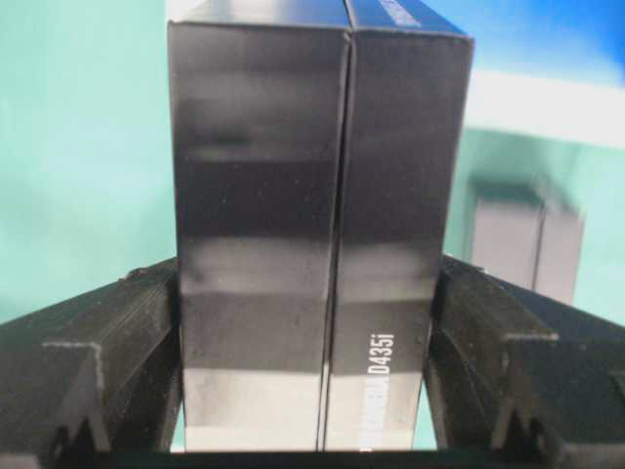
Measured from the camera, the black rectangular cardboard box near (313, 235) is 11.6 cm away.
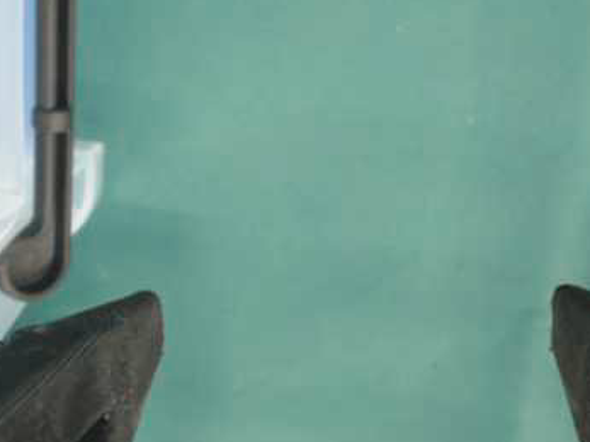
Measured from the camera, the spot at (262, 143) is 38.3 cm away.
